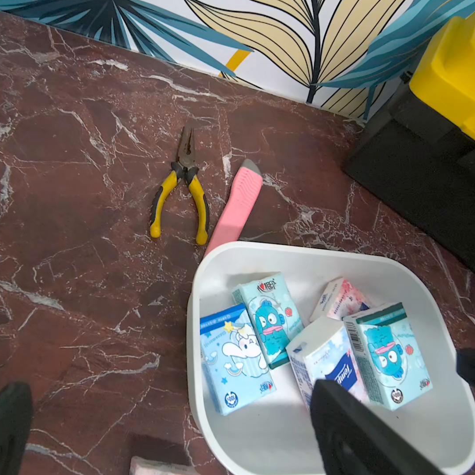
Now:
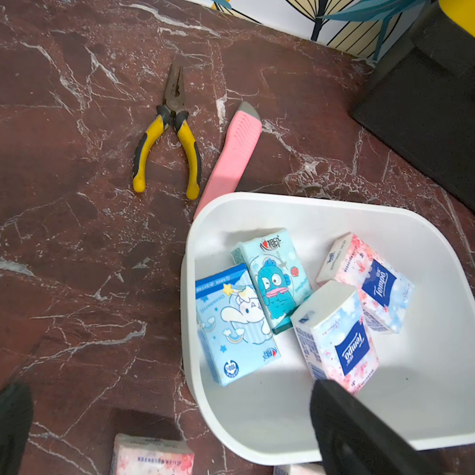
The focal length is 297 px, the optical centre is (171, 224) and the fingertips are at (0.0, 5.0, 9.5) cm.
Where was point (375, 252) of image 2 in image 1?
[364, 296]
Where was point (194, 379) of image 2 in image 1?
[198, 407]
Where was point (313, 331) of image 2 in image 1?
[306, 360]
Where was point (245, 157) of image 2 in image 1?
[248, 207]
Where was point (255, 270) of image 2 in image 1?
[253, 310]
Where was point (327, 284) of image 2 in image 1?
[318, 320]
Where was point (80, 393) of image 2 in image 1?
[101, 418]
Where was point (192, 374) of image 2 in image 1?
[196, 403]
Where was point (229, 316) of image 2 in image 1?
[230, 350]
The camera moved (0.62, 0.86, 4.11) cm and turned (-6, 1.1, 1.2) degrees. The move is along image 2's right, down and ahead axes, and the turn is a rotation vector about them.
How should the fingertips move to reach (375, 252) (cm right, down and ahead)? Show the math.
Match in image 1: (364, 296)
Lens distortion: small
Corrected for the turn = (364, 296) rotated by (6, -1.1, -1.2) degrees = (354, 259)
Parallax in x = 354 - 375 = -21 px
Pixels from centre = 354 - 171 = 183 px
Depth = (focal length × move right - pixels from centre × move ahead) / parallax = (297 × 0.62 - 183 × 4.11) / (-21) = (184.14 - 752.13) / (-21) = -567.99 / (-21) = 27.0 cm
Right of the camera ≈ 18.7 cm
Down from the camera ≈ 2.3 cm
Offset = (right, down, depth) - fingertips = (18.7, 2.3, 27.0) - (0.0, 5.0, 9.5) = (18.7, -2.7, 17.5) cm
Is that point where the fingertips would close? no
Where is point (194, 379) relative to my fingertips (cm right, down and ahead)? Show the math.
Match in image 1: (198, 407)
Lens distortion: small, but non-square pixels can throw off triangulation
Estimated depth ≈ 17.5 cm
Right of the camera ≈ 1.4 cm
Down from the camera ≈ 8.5 cm
Offset = (right, down, depth) - fingertips = (1.4, 8.5, 17.5) - (0.0, 5.0, 9.5) = (1.4, 3.5, 8.0) cm
Is that point where the fingertips would close? no
